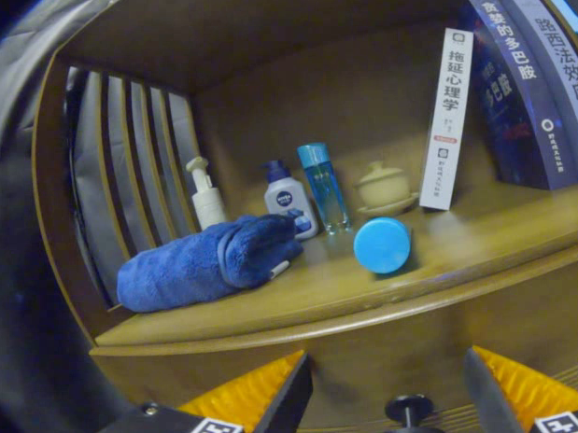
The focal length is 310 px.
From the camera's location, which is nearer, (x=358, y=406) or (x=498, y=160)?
(x=358, y=406)

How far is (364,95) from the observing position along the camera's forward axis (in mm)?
461

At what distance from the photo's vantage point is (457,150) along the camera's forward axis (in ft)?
0.91

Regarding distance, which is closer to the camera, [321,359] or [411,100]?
[321,359]

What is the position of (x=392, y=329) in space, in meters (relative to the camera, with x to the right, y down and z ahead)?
(0.045, 0.060, 0.125)

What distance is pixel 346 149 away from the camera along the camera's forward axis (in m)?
0.48

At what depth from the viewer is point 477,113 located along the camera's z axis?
380 mm

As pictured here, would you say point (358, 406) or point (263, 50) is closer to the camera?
point (358, 406)

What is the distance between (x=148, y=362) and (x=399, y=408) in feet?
0.58

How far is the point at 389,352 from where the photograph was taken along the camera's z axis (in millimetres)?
127

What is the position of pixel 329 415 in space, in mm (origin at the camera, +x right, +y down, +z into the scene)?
(13, 130, 140)

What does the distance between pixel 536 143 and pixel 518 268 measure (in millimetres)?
190

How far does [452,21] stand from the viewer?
1.287 ft

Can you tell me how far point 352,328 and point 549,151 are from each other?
0.842ft

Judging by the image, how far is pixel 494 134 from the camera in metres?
0.33

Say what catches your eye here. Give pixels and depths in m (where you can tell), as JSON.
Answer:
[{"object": "small white bottle", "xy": [288, 198], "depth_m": 0.450}, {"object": "clear blue bottle", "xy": [325, 186]}, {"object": "rolled blue towel", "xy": [205, 263], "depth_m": 0.233}, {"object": "small lidded cup", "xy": [383, 186], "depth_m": 0.374}, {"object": "pump bottle", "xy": [205, 192], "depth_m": 0.457}]

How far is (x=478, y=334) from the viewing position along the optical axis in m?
0.11

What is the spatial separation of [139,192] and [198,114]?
256 millimetres
